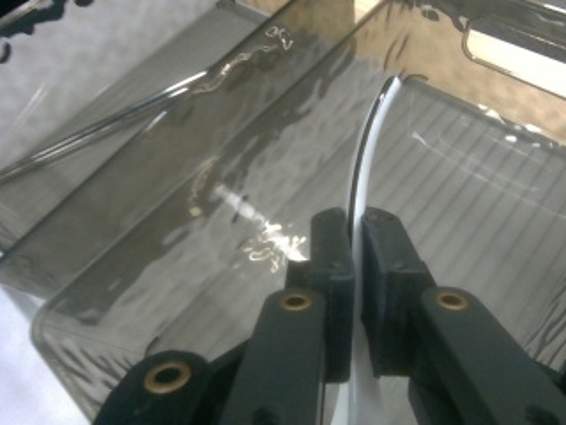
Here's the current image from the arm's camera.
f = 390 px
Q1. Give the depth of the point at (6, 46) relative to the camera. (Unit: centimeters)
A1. about 25.8 centimeters

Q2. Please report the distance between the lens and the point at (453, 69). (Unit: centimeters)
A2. about 24.6 centimeters

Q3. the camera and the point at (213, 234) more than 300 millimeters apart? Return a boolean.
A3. false

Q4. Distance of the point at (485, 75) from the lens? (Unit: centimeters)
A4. about 23.3 centimeters

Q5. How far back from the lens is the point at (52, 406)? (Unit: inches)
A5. about 8.2 inches

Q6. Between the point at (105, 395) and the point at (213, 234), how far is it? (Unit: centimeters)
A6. about 8.6 centimeters

